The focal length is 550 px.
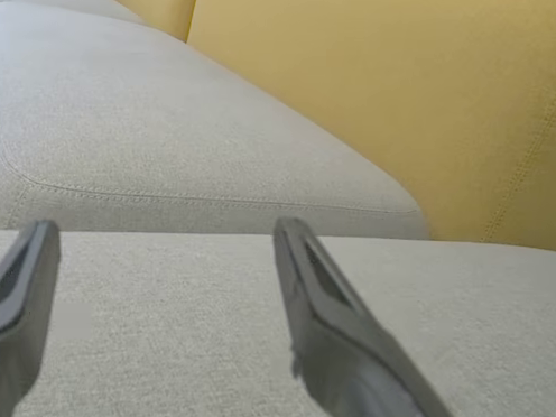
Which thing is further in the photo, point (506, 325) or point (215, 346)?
point (506, 325)

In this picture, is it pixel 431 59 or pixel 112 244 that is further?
pixel 431 59

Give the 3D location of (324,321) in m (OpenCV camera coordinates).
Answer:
(0.006, 0.016, 0.084)

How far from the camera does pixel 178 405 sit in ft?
0.730

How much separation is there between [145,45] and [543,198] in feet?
2.460

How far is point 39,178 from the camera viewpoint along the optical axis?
19.20 inches

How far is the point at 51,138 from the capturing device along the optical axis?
0.538m

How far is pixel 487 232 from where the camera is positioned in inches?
30.36

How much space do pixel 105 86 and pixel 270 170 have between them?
0.848ft

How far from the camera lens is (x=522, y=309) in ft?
1.406

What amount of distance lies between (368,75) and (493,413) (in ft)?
2.358

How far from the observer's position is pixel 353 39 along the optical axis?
38.30 inches

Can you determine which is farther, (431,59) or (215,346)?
(431,59)

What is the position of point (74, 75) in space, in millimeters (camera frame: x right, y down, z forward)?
(-283, -187, 727)

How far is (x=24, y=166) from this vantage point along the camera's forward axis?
19.53 inches

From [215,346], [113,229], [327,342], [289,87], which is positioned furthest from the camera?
[289,87]

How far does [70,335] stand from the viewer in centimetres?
24.0

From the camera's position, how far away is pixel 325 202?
65.1 cm

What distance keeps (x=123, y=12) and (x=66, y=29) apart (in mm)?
649

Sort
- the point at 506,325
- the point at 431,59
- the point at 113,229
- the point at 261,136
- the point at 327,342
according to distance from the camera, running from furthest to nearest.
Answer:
the point at 431,59, the point at 261,136, the point at 113,229, the point at 506,325, the point at 327,342

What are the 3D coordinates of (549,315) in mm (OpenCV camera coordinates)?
(190, 76, 438)

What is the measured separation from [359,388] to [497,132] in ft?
2.396
